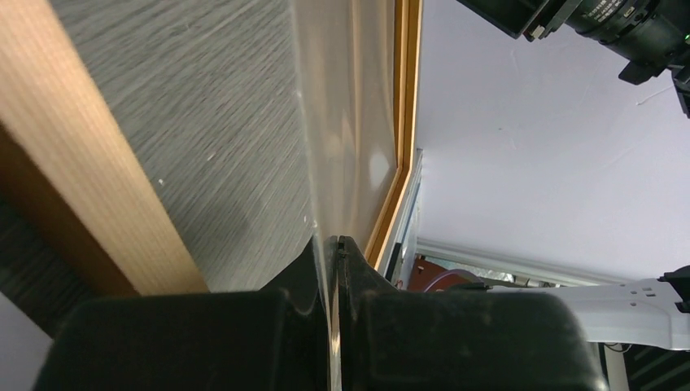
**Question:** Quick one: depth of point (379, 375)?
**Answer:** 1.2 in.

**Question:** Which is the more distant of point (567, 83) and point (311, 92)?
**Answer:** Point (567, 83).

**Question:** Quick one: how much further out is point (575, 25) than point (334, 126)?
**Answer:** 2.6 in.

**Question:** Estimate how far from the lens point (199, 306) is.
**Answer:** 1.3 in.

**Question:** depth of point (328, 117)
**Answer:** 8.5 in.

